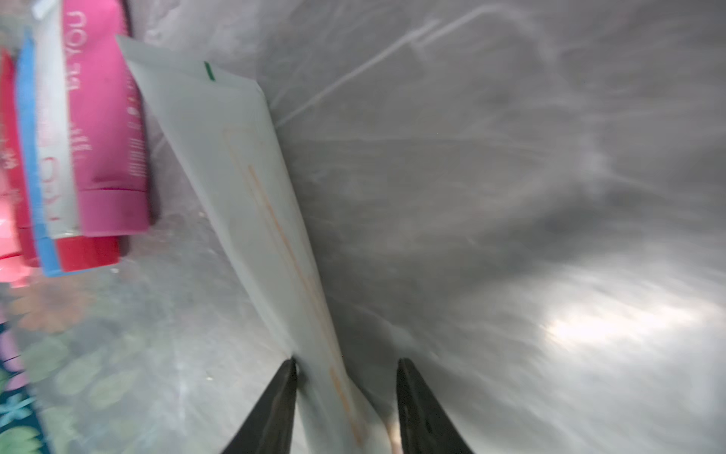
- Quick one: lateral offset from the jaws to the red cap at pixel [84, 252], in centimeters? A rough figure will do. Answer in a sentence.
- Compared with the fingertips, the red cap at pixel [84, 252] sits off to the side by 16 centimeters to the left.
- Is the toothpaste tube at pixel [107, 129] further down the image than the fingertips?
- No.
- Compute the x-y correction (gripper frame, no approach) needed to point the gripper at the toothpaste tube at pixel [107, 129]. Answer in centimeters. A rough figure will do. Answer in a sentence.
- It's 13 centimeters to the left and 7 centimeters up in the gripper's frame.
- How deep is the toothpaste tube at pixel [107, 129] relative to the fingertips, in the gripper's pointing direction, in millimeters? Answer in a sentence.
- Depth-wise, along the approach, the toothpaste tube at pixel [107, 129] lies in front of the fingers by 78 millimeters.
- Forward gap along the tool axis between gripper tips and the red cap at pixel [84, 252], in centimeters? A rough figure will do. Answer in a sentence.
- The approach-axis offset between the TCP and the red cap at pixel [84, 252] is 6 centimeters.
